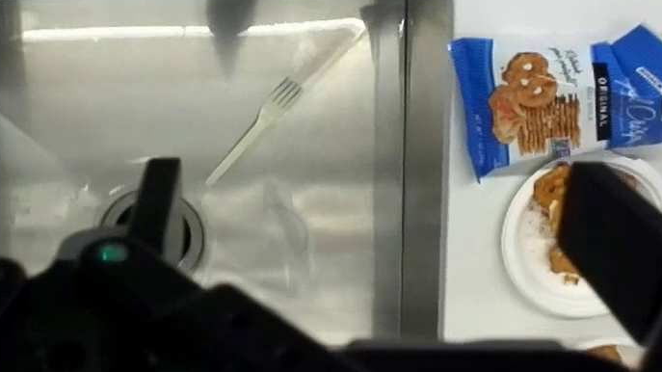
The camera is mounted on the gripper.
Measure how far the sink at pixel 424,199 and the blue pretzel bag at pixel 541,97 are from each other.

They're about 190 mm apart.

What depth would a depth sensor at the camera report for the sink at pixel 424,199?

726 mm from the camera.

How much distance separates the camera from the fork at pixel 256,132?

It's 786 mm away.

